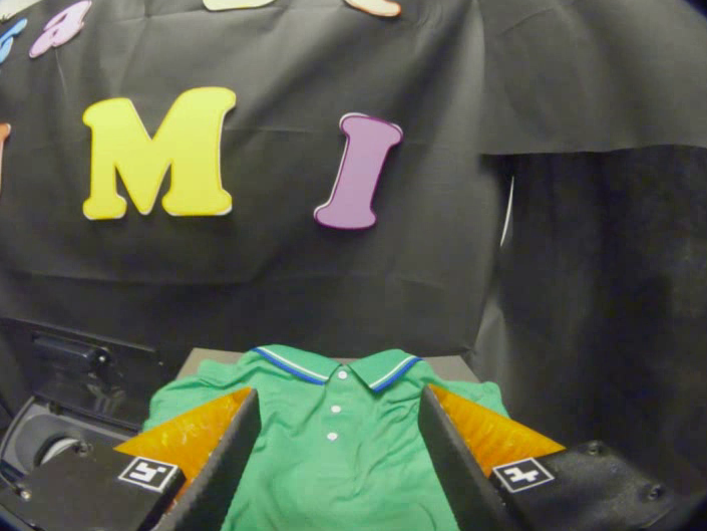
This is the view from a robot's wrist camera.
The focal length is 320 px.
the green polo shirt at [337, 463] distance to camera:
20.8 centimeters
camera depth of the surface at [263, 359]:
33.6 centimeters
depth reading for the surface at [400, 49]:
55.8 centimeters
